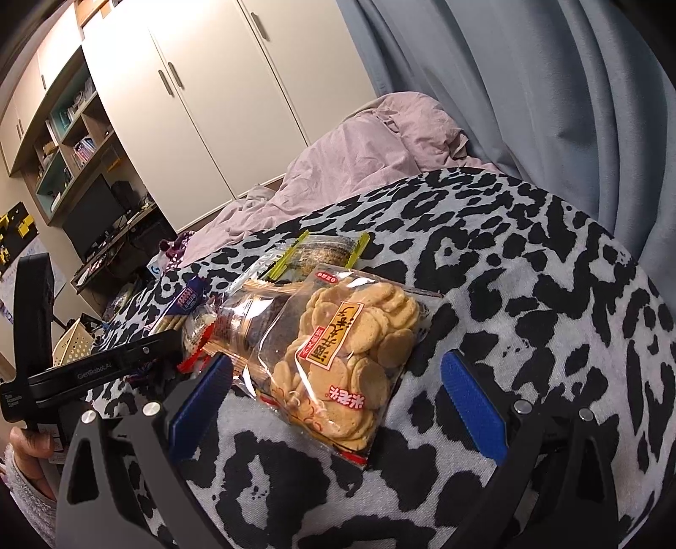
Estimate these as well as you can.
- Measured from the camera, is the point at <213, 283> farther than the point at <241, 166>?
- no
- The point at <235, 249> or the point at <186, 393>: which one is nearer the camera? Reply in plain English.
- Looking at the point at <235, 249> and the point at <186, 393>, the camera sits closer to the point at <186, 393>.
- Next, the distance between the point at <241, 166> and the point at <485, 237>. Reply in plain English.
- The real-world distance between the point at <241, 166> and the point at <485, 237> is approximately 1229 mm.
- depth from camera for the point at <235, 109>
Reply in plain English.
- By my estimate, the point at <235, 109> is 939 mm from the camera.
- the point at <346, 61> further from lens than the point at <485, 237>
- yes
